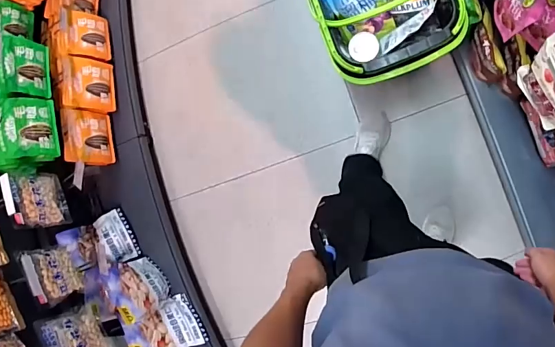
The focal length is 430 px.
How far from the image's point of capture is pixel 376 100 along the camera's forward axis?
1386mm

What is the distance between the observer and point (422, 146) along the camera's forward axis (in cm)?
131.7

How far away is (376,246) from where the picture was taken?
2.236 ft

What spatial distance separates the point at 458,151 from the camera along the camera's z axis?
1284 millimetres

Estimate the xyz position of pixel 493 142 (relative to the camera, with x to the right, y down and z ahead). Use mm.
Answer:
(655, -83, 1177)

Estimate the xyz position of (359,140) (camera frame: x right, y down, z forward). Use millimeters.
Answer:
(268, -106, 1353)

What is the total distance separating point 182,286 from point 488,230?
111.5 centimetres

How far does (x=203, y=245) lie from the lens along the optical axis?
1.556 meters

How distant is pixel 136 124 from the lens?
5.216ft

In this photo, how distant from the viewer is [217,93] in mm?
1621

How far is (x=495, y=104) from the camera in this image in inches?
45.02

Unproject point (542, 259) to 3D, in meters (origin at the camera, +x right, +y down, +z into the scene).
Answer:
(0.438, 0.170, 0.623)

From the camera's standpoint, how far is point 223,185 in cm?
159.2

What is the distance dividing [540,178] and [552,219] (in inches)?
5.58
